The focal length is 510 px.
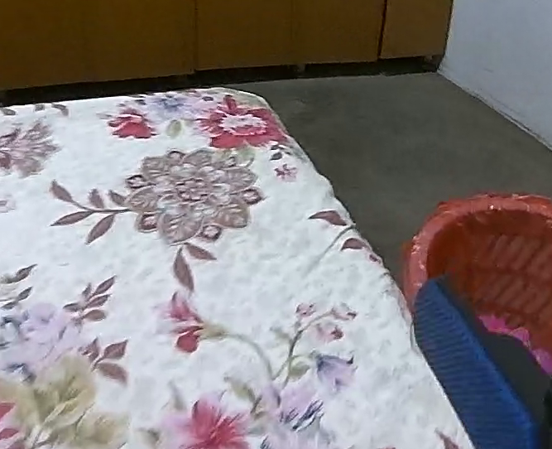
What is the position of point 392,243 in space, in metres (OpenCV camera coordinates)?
(0.291, 0.053, 1.250)

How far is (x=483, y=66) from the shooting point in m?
1.982

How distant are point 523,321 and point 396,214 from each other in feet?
2.697

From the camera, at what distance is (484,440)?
3.47 inches

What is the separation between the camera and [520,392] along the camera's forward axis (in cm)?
8.1

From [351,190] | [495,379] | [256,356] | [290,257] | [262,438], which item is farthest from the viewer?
[351,190]

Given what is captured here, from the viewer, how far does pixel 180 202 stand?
1.504 feet

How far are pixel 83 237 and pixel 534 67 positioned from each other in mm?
1852

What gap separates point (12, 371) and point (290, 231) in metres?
0.249

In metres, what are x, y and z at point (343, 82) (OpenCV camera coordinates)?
(0.292, -0.584, 2.060)

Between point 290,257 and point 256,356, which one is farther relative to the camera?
point 290,257

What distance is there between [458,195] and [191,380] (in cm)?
129.1

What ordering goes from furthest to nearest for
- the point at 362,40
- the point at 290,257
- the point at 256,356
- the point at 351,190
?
the point at 362,40 → the point at 351,190 → the point at 290,257 → the point at 256,356

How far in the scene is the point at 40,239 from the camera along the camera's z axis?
39.6 centimetres

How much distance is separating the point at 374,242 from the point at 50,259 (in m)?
0.975

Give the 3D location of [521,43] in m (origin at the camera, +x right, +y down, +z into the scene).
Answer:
(0.987, -0.659, 1.738)

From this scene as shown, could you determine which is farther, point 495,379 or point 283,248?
point 283,248

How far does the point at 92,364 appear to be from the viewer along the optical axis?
1.008 ft

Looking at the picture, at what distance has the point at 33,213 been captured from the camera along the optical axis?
1.388 feet

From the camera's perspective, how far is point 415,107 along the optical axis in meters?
1.916

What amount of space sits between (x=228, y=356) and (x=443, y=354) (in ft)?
0.767

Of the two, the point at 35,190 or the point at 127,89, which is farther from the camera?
the point at 127,89

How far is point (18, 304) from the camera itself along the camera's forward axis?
1.105ft
